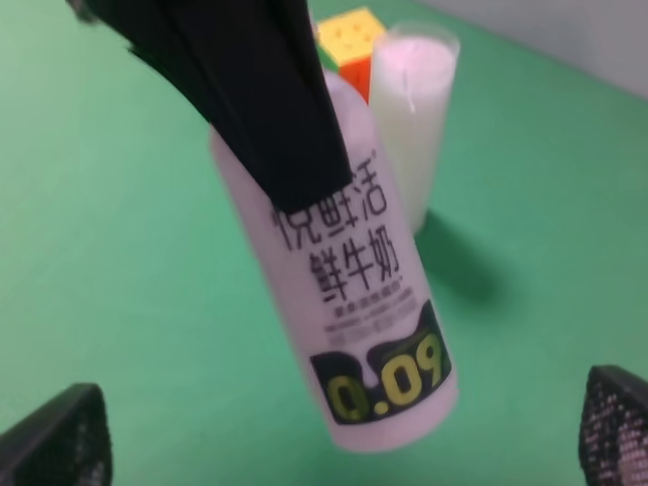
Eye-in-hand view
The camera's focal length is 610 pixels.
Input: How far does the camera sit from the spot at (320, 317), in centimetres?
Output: 17.4 cm.
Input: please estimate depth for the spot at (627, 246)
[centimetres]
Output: 46.8 cm.
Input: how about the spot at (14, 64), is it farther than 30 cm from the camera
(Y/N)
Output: Y.
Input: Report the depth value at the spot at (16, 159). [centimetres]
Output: 50.6 cm.
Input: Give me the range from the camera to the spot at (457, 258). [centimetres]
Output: 45.9 cm.
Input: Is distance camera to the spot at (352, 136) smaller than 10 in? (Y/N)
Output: Y.
